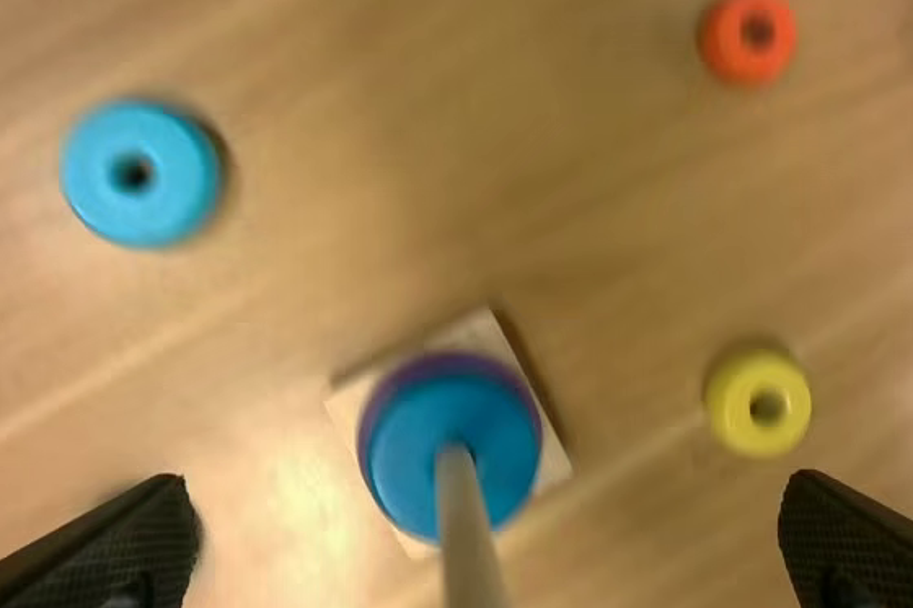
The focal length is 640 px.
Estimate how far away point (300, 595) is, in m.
0.297
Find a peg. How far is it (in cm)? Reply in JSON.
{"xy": [467, 559], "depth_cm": 14.8}
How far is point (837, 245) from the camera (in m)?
0.318
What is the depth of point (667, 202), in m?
0.307
